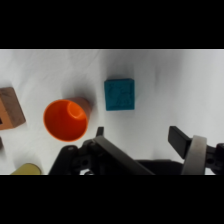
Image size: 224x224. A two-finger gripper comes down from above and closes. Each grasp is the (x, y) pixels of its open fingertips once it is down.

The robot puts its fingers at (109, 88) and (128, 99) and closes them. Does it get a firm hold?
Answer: No

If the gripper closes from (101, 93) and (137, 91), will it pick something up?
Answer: Yes

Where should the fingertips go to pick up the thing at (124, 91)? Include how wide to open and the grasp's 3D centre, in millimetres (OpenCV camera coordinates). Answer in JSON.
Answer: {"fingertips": [[100, 94], [138, 93]], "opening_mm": 77, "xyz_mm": [14, -40, 247]}

